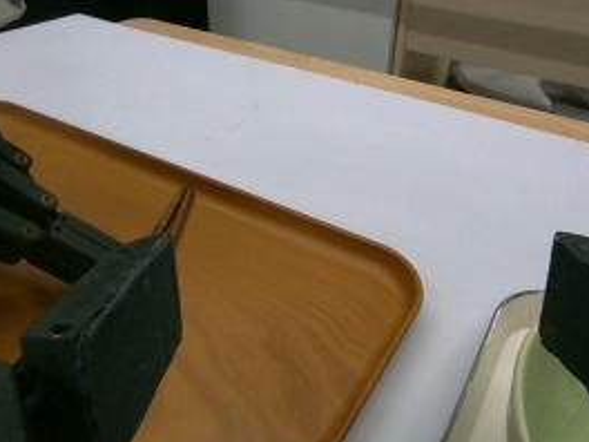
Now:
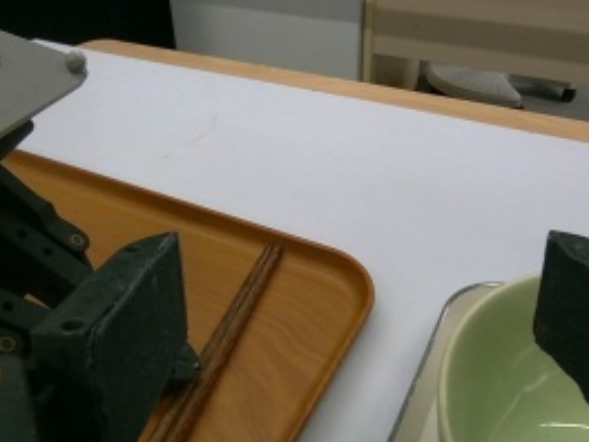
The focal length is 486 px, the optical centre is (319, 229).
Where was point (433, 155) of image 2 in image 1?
[479, 155]
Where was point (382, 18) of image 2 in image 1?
[417, 15]
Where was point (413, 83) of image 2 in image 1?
[443, 82]
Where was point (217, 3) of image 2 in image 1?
out of view
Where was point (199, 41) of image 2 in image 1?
[233, 25]
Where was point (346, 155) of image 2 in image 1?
[390, 149]
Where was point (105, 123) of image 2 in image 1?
[148, 102]
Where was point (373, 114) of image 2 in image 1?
[417, 110]
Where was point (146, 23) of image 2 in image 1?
[181, 3]
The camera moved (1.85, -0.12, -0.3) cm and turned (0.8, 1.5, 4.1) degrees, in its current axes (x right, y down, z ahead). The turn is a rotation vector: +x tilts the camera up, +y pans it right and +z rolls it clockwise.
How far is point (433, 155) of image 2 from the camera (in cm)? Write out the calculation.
Same point in image 1: (479, 155)
Lens distortion: small
Without the rotation = (479, 155) rotated by (-0.8, -1.5, -4.1) degrees = (459, 152)
Disparity in x = 459 - 433 = 26 px
Pixels from centre = 459 - 319 = 140 px
Depth = (focal length · move right - pixels from centre · move ahead) / disparity = (486 · 1.85 - 140 · (-0.3)) / 26 = (899.1 - (-42)) / 26 = 941.1 / 26 = 36.2 cm
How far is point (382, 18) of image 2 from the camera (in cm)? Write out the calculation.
Same point in image 1: (417, 15)
Lens distortion: small
Without the rotation = (417, 15) rotated by (-0.8, -1.5, -4.1) degrees = (388, 18)
Disparity in x = 388 - 382 = 6 px, too small to triangulate
Depth by eye ≈ 140.5 cm
